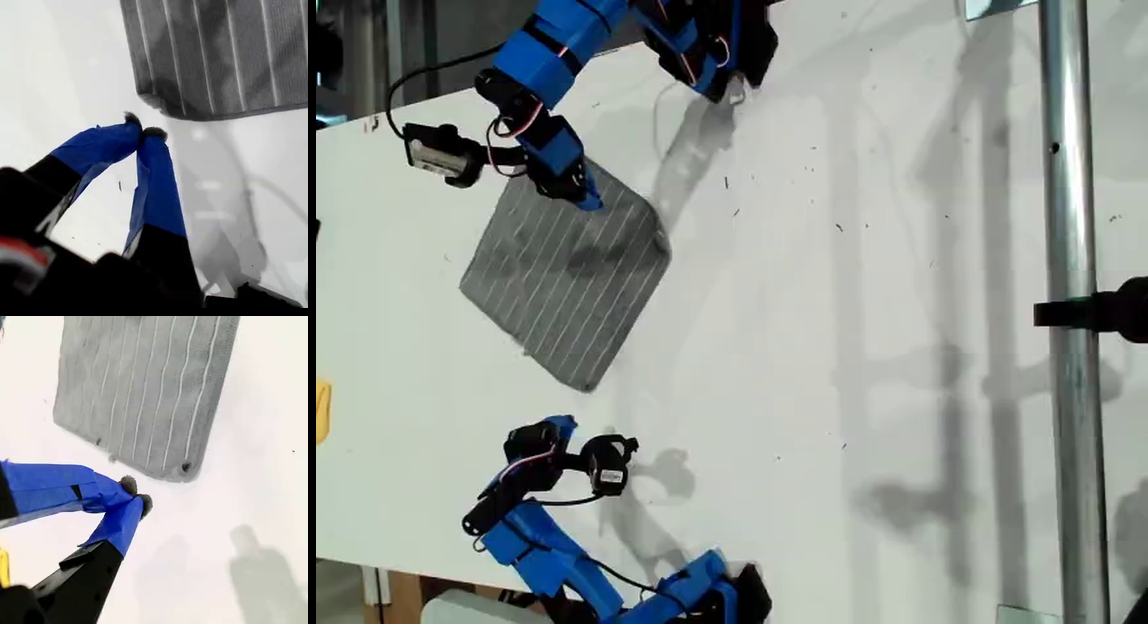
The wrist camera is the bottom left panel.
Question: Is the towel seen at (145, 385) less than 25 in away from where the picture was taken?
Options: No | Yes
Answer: Yes

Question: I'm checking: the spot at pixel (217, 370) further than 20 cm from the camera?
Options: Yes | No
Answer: Yes

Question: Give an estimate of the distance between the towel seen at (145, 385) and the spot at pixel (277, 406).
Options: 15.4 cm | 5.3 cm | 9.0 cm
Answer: 15.4 cm

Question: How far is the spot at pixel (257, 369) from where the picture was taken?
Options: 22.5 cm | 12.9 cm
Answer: 22.5 cm

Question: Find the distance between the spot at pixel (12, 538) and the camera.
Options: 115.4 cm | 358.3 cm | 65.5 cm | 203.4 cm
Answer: 65.5 cm

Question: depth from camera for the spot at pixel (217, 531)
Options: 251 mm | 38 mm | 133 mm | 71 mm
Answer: 251 mm

